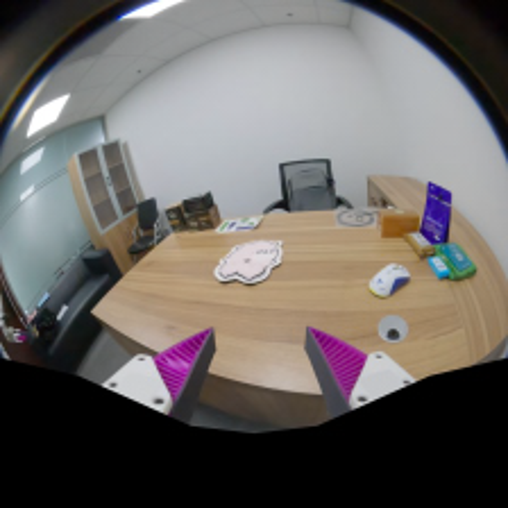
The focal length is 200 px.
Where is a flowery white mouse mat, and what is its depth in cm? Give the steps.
Pixel: (246, 264)
Opposite edges: (218, 263), (280, 263)
Span in the image = 280 - 218 = 62 px
Real span: about 19.4 cm
Depth = focal length * real span / span in the image = 200 * 19.4 / 62 = 62.6 cm
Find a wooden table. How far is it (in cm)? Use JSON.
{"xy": [273, 307], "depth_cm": 42.7}
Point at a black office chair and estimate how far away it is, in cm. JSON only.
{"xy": [305, 184], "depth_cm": 134.3}
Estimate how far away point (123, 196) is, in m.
2.170
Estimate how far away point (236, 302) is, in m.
0.465
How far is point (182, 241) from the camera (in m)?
0.885
